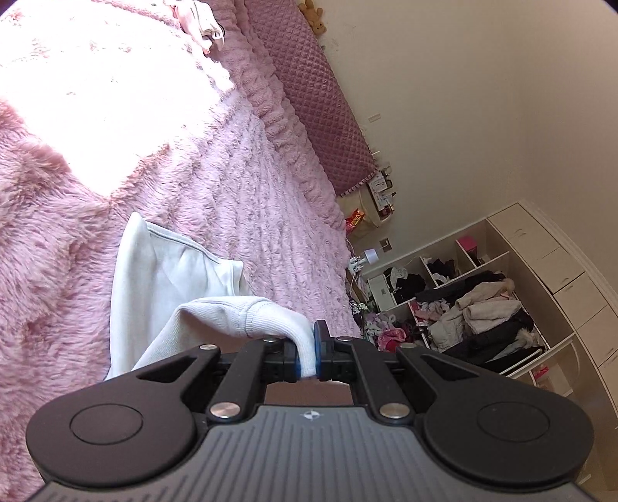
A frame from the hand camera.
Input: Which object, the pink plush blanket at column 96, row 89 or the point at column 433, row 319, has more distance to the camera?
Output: the point at column 433, row 319
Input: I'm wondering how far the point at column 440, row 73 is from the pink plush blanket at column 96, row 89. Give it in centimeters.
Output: 244 centimeters
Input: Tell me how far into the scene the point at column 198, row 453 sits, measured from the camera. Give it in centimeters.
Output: 5 centimeters
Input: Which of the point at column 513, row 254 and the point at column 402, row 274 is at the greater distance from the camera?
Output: the point at column 402, row 274
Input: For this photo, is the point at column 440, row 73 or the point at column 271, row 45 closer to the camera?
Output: the point at column 271, row 45
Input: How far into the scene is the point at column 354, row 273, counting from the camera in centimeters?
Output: 179 centimeters
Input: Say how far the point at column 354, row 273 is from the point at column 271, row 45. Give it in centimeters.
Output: 155 centimeters
